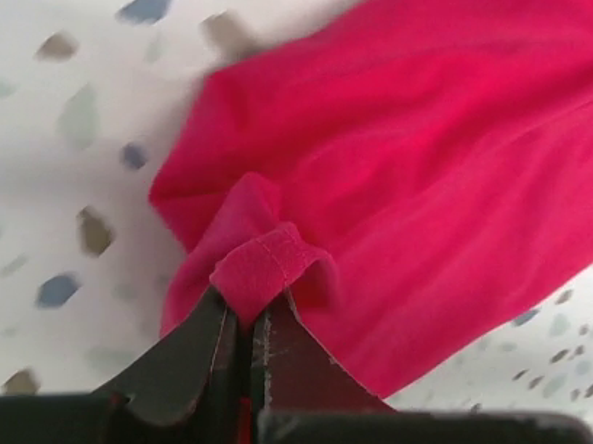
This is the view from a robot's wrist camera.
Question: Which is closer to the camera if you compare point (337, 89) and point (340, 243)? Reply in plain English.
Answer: The closer one is point (337, 89).

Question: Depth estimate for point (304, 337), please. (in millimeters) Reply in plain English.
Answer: The camera is 98 mm from point (304, 337).

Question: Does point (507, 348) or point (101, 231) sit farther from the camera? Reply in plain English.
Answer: The farther one is point (507, 348).

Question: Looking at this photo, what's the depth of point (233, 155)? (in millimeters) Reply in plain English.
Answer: 196 mm.

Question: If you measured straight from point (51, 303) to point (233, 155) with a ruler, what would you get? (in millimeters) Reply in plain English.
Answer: Close to 84 mm.

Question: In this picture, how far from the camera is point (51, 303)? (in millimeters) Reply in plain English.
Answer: The depth is 202 mm.

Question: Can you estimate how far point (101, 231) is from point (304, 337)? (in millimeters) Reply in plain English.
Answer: It comes to 121 mm.

